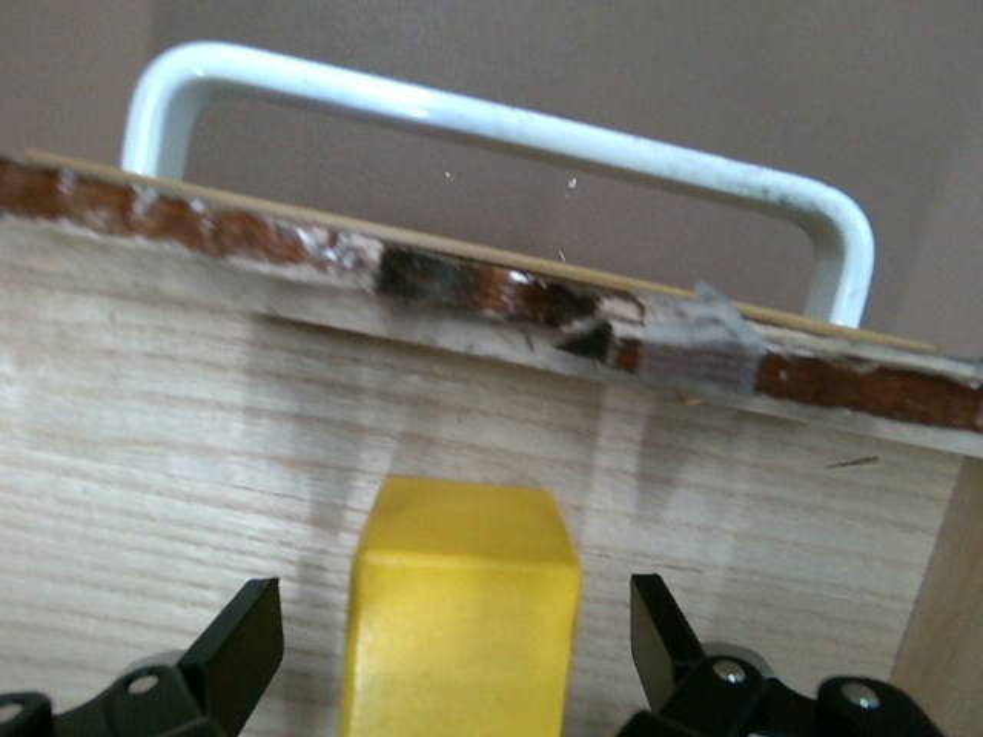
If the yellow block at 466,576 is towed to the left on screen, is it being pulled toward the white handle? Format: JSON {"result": "yes"}
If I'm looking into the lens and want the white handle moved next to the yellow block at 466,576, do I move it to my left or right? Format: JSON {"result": "left"}
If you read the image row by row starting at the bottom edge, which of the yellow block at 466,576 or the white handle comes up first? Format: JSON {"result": "the yellow block"}
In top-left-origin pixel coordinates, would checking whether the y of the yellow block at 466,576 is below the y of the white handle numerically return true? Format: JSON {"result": "no"}
